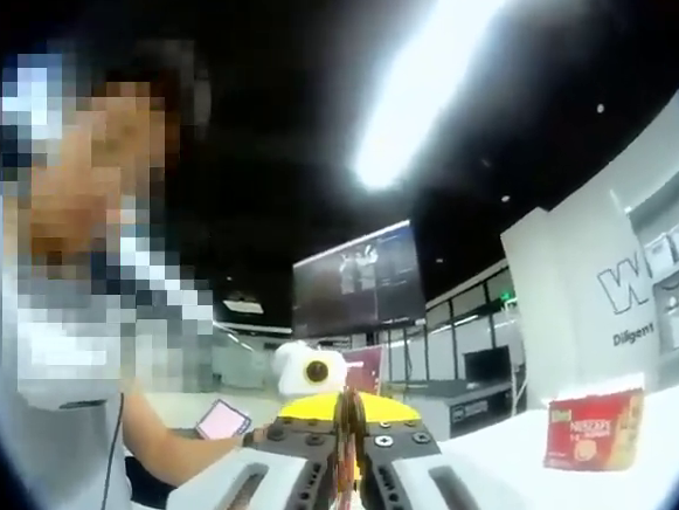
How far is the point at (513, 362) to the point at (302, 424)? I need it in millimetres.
approx. 2664 millimetres

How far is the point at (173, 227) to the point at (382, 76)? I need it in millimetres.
approx. 2826 millimetres

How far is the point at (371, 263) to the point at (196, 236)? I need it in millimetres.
approx. 2772 millimetres

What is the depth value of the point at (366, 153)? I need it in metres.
approx. 1.856 metres

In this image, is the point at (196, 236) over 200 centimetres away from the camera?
yes

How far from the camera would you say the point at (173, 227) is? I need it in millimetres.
approx. 2625 millimetres

